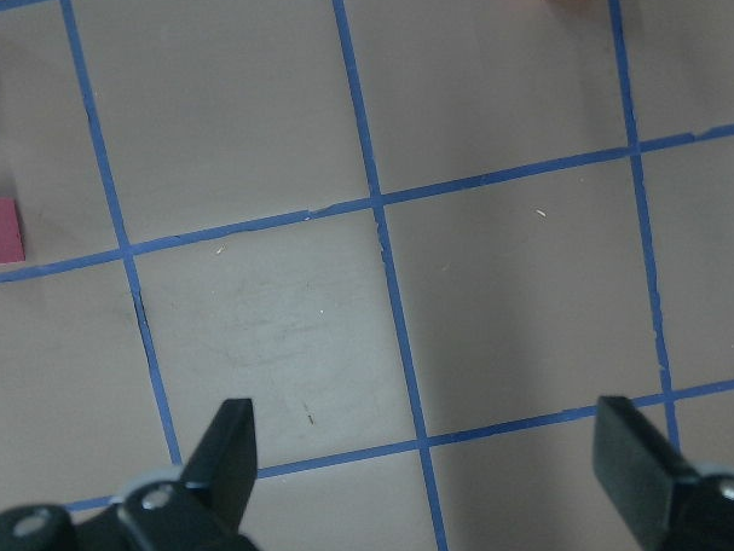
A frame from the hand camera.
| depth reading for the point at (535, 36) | 51.2 centimetres |
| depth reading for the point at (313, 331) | 53.8 centimetres |
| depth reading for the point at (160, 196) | 53.1 centimetres |
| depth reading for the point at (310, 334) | 53.8 centimetres |
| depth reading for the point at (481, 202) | 52.5 centimetres |
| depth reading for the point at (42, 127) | 52.8 centimetres |
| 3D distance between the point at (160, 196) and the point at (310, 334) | 19.2 centimetres |
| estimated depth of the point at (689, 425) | 53.2 centimetres |
